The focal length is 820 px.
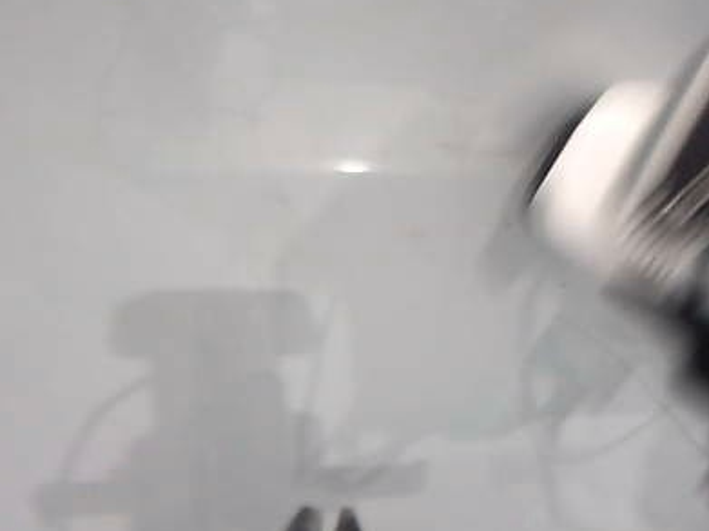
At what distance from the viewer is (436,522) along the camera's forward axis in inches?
17.76

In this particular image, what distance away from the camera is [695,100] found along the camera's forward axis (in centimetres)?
24.2

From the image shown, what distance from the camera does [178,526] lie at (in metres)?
0.423

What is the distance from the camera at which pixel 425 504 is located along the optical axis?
0.450 meters

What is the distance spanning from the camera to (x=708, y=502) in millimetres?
490

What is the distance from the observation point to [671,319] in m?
0.290

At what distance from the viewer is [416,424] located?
440 mm
